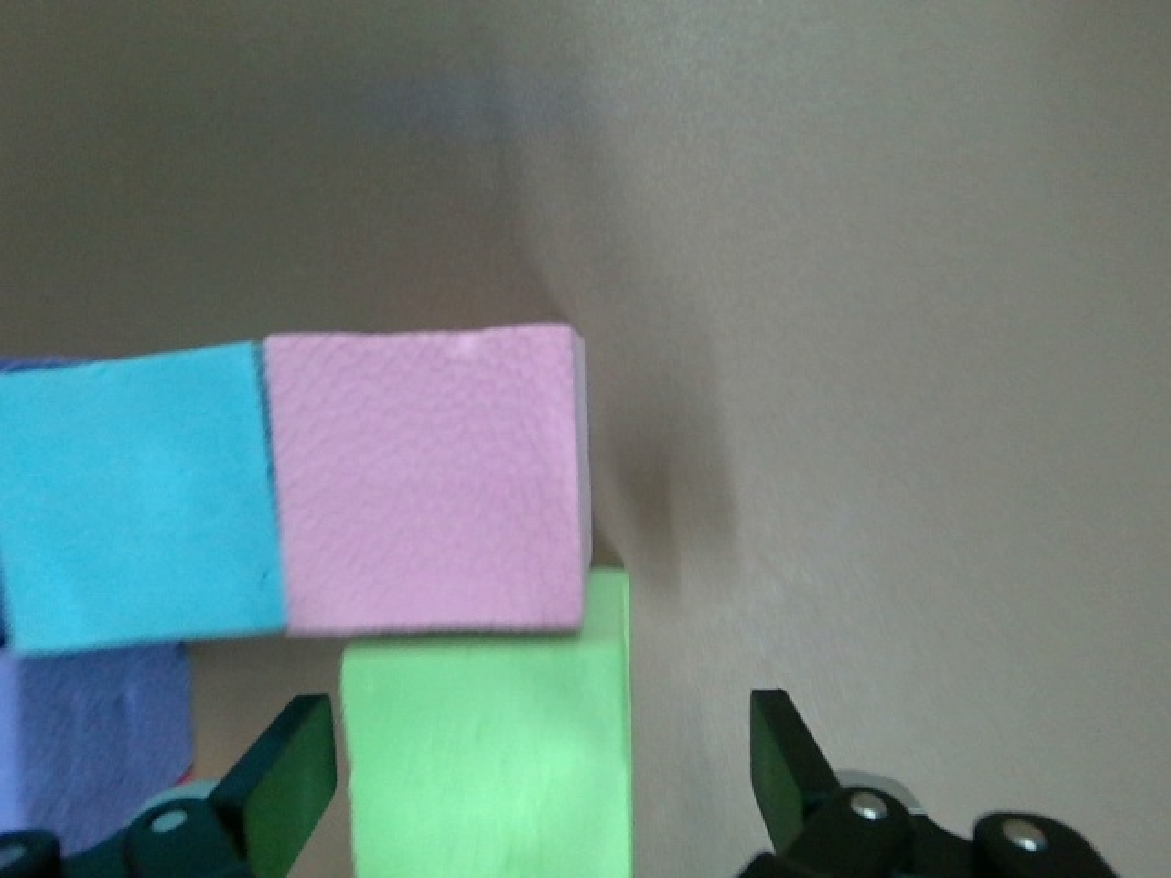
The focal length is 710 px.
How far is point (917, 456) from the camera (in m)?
0.202
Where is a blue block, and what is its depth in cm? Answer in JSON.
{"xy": [136, 474], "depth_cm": 14.3}
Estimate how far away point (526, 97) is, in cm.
19.5
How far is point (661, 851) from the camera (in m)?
0.214
